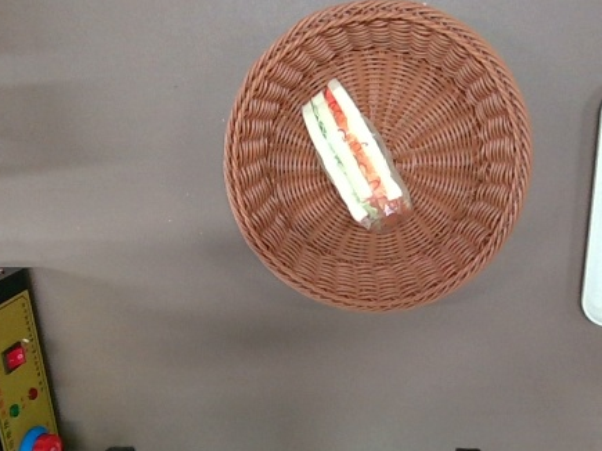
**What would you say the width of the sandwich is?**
Approx. 5.3 cm.

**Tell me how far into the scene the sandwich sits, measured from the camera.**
Approx. 46.5 cm.

